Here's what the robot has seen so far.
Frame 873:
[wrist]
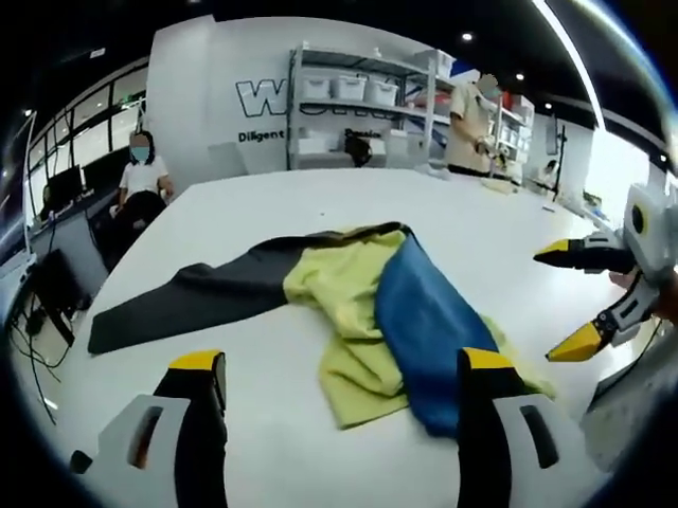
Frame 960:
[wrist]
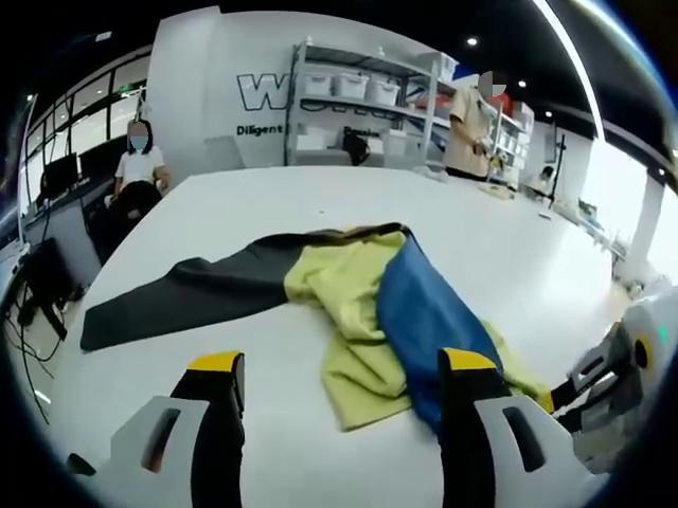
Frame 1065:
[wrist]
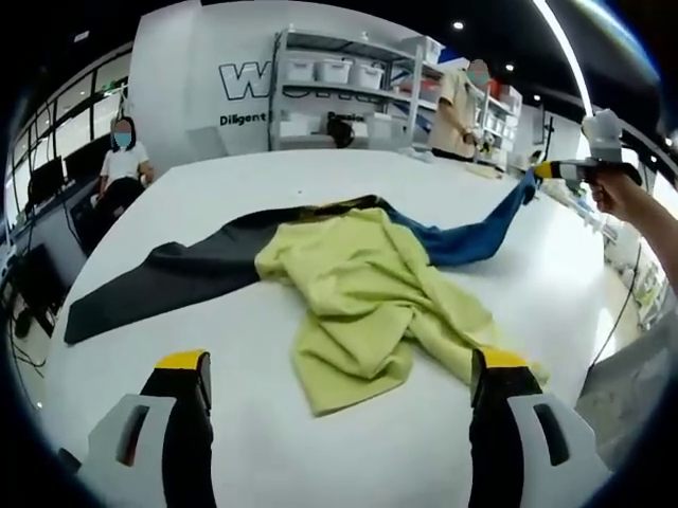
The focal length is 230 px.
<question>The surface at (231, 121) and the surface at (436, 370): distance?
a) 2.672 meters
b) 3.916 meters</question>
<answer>a</answer>
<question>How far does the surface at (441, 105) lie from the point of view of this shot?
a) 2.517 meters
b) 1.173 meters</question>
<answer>b</answer>
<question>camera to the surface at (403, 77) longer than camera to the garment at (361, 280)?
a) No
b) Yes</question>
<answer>b</answer>
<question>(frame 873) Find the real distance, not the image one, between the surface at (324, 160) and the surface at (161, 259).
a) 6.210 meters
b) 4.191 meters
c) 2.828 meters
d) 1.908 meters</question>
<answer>d</answer>
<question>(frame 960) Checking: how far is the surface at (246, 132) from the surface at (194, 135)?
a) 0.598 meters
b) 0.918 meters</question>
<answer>a</answer>
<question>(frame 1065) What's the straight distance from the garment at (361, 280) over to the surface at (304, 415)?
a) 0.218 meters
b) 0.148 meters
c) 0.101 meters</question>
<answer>b</answer>
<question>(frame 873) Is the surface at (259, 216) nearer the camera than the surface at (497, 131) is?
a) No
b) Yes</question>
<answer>b</answer>
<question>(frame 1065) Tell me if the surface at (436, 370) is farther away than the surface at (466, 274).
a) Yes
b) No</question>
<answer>b</answer>
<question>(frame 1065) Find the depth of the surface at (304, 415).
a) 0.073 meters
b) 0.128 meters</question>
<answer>b</answer>
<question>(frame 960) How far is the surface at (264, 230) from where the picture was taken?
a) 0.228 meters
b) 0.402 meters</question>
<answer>b</answer>
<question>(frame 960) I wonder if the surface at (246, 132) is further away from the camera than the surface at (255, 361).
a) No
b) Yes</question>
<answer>b</answer>
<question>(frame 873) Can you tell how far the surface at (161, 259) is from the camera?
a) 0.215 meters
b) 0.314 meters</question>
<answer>b</answer>
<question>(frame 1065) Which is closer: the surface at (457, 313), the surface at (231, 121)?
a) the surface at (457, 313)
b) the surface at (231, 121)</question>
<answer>a</answer>
